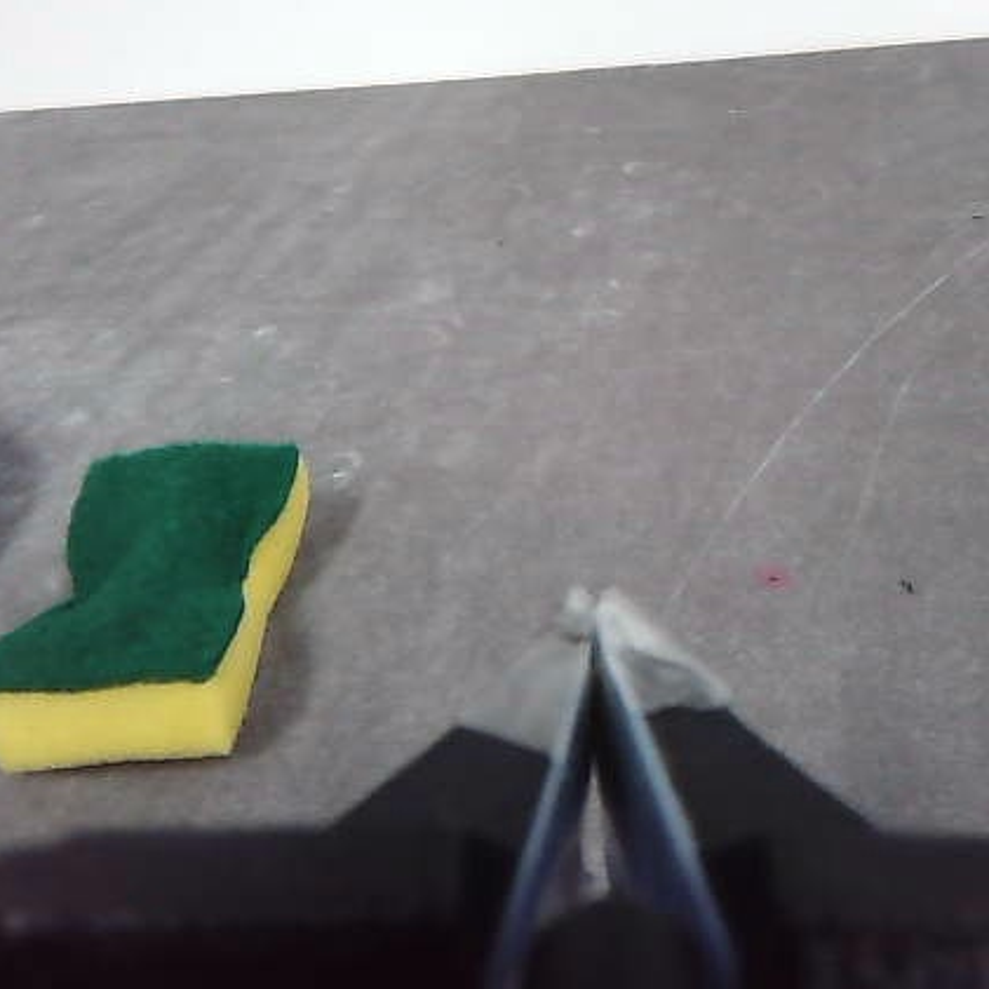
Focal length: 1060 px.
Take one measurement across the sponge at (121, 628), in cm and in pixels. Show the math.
Real size ~ 9.9 cm
Endpoints: (79, 764), (180, 444)
Apparent size = sqrt((180 - 79)**2 + (764 - 444)**2) = 336 px
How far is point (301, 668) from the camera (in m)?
0.300
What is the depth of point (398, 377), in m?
0.429
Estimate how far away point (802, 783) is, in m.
0.088
